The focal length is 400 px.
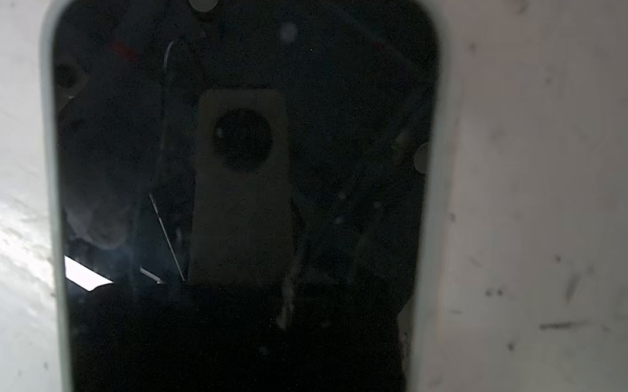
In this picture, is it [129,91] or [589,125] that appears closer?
[129,91]

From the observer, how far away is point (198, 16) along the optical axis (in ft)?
0.25

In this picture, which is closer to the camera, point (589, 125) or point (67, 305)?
point (67, 305)

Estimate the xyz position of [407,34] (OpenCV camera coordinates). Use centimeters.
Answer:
(1.7, -2.9, 8.5)

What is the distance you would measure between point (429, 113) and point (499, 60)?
1.9 centimetres

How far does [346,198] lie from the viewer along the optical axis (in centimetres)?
8.5

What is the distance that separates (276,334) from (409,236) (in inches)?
1.36

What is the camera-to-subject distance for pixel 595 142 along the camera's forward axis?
0.10m

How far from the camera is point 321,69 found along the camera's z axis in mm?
81

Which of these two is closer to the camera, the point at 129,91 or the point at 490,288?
the point at 129,91

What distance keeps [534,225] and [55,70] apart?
107mm

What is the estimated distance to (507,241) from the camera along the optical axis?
98mm

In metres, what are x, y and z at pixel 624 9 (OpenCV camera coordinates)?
(0.061, -0.035, 0.097)

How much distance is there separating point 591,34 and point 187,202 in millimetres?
89

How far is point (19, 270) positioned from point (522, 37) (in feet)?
0.38

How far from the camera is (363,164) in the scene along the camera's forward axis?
85 mm

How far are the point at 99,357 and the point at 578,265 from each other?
0.356 feet

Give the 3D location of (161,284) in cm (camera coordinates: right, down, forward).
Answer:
(-3.3, 1.8, 7.9)

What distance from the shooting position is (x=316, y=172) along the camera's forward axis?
0.08 m

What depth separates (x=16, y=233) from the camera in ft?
0.25

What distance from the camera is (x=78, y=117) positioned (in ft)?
0.24
